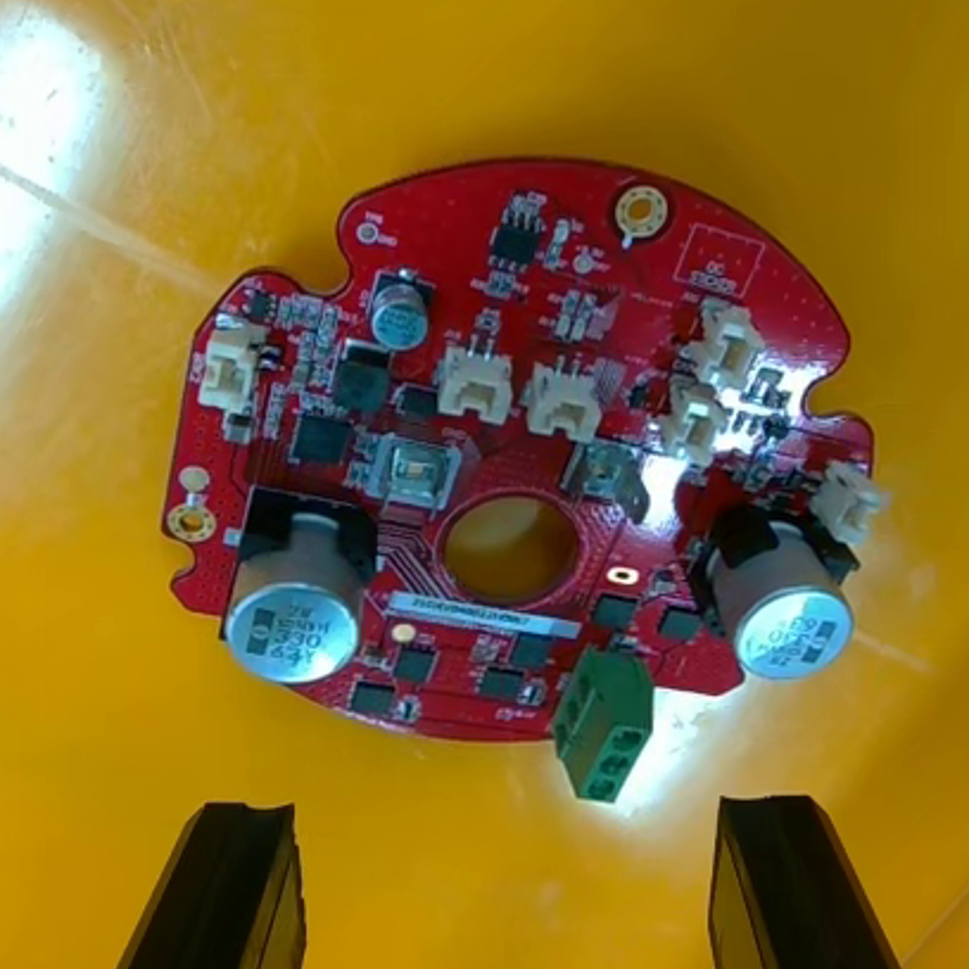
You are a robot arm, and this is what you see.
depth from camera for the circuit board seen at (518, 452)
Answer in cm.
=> 12.1cm
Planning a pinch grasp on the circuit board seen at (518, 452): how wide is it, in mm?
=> 90mm
